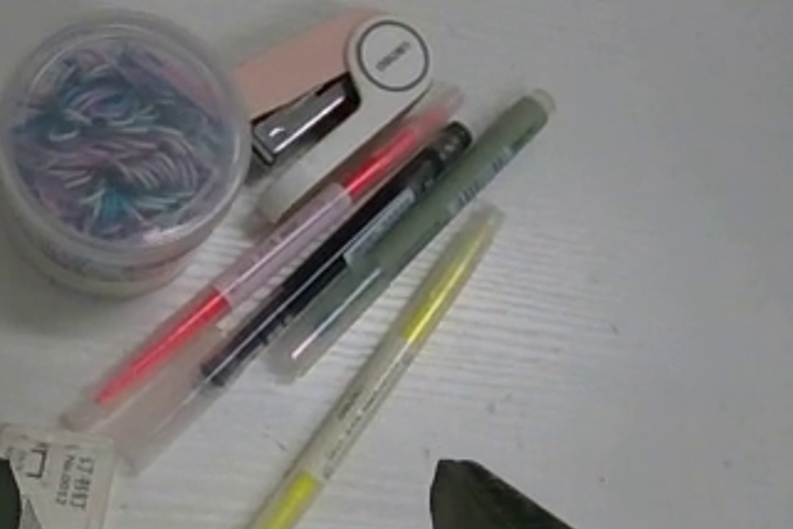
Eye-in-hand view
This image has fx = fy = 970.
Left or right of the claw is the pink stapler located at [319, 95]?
right
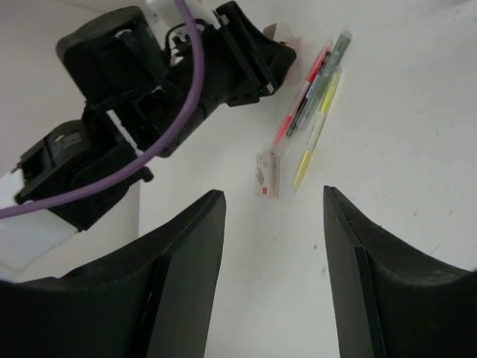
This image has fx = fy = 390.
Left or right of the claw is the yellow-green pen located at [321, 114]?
right
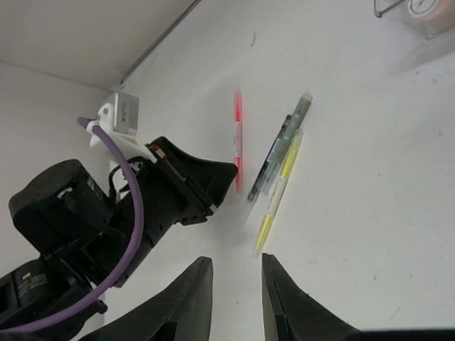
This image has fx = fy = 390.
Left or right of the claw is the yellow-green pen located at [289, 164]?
right
